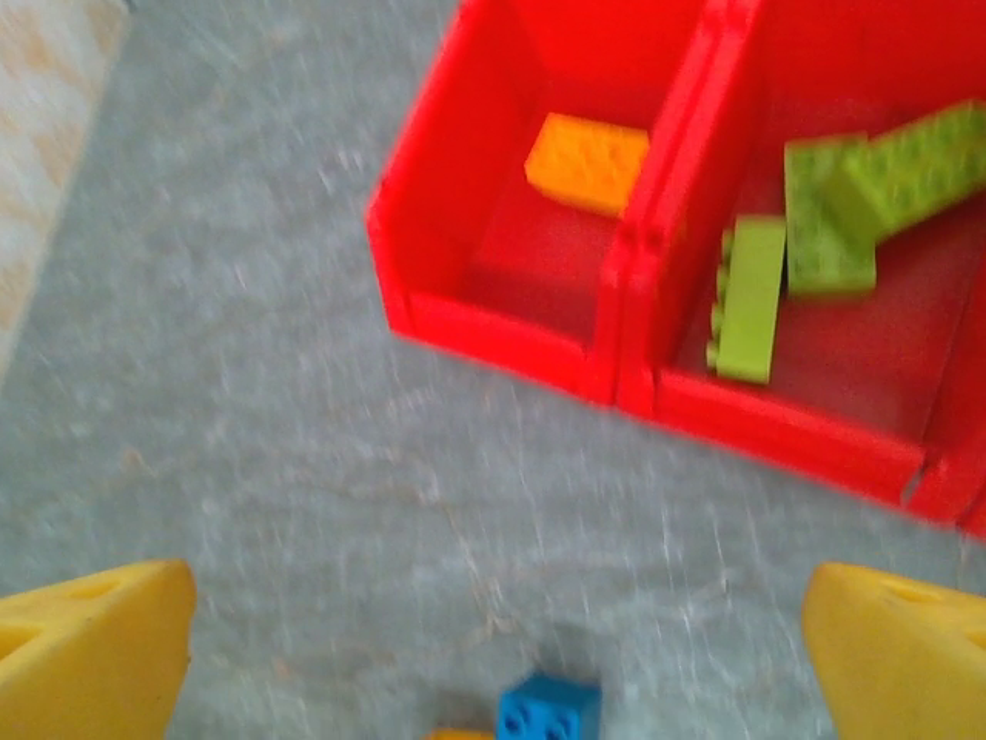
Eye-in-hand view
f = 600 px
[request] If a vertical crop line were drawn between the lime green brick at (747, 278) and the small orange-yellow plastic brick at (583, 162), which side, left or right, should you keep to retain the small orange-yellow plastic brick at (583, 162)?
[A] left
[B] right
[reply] A
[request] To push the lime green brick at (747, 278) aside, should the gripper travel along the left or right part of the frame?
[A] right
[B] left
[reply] A
